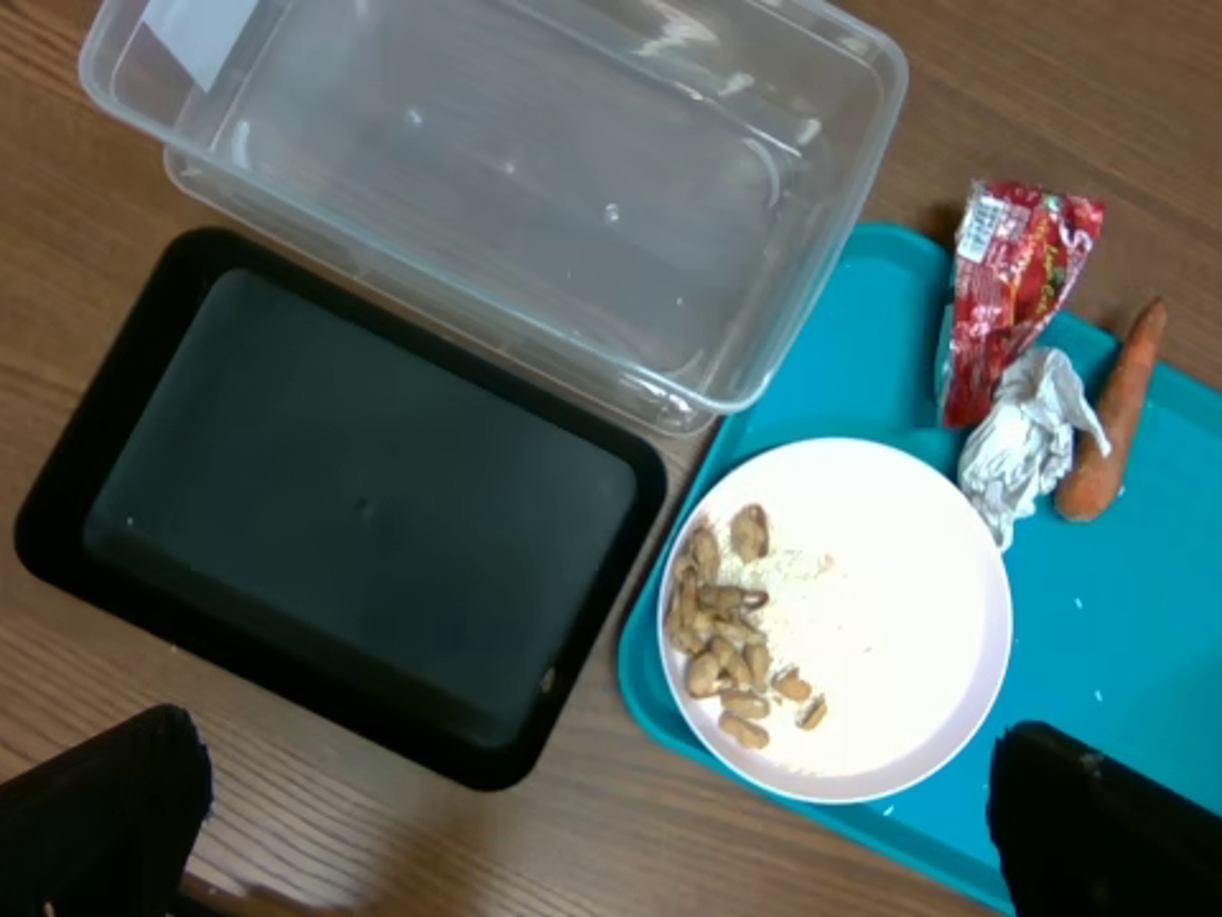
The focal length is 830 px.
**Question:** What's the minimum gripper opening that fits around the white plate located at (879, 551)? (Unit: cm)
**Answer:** 18.7 centimetres

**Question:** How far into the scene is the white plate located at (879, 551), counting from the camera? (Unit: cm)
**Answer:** 44.2 centimetres

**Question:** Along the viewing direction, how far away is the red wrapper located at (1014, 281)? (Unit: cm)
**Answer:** 42.5 centimetres

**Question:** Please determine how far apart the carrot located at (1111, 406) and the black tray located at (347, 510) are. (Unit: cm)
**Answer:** 40.6 centimetres

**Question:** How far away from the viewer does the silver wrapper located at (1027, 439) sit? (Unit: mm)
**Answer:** 421 millimetres

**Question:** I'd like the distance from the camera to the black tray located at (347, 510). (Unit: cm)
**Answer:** 42.9 centimetres

